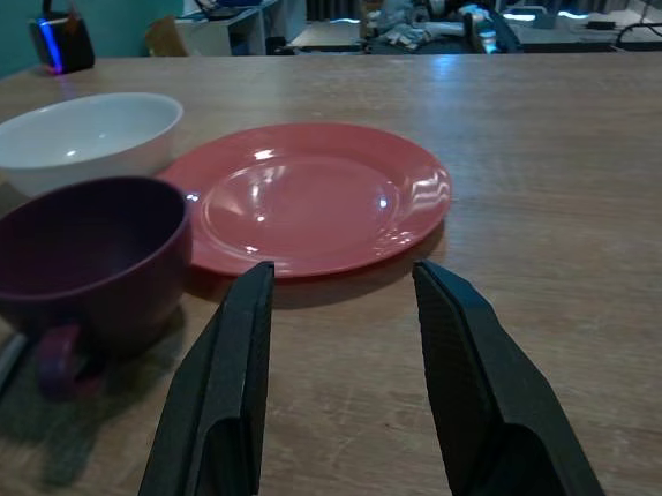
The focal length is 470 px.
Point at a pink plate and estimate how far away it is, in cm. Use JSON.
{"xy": [320, 198], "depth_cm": 32.0}
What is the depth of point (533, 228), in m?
0.274
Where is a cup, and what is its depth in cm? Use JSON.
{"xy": [117, 290], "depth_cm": 17.8}
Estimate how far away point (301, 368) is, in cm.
20.6
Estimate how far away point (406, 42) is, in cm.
150.1
